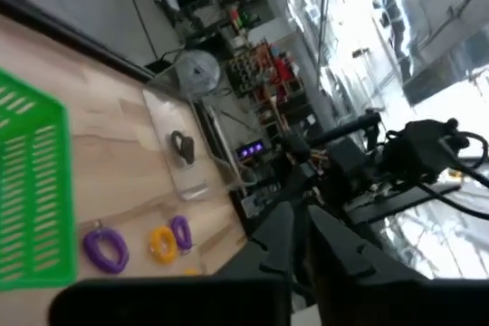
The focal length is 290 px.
Prompt: When adding a border on one side to centre the purple spring keychain at 109,266, which side gets the border, right or left?
Response: left

Prompt: Of the two upright gridlines in a rule-of-thirds overlay, which one, right or left, is closer to the orange keychain at 163,244?
Response: left

